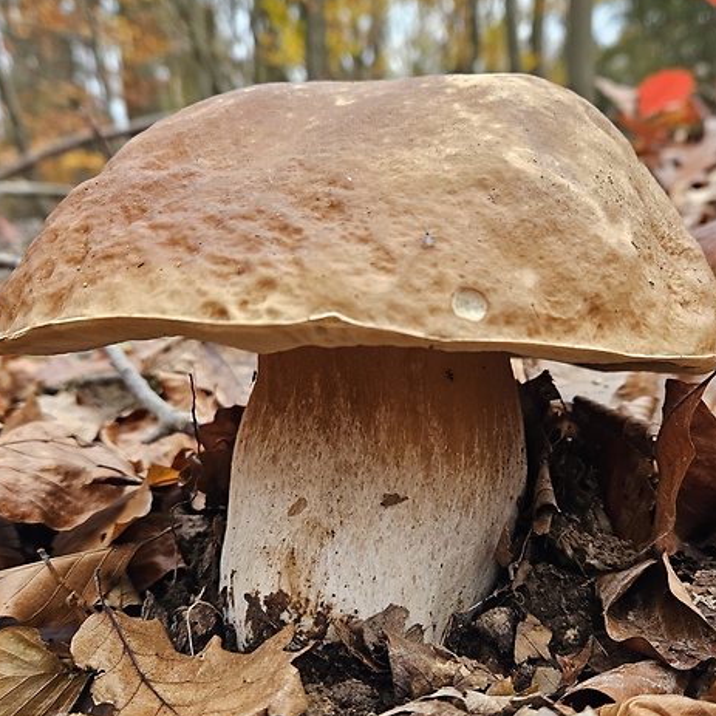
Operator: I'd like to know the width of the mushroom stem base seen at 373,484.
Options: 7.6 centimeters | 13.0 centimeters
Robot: 7.6 centimeters
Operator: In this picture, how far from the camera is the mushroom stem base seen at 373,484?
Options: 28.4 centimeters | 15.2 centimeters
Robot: 28.4 centimeters
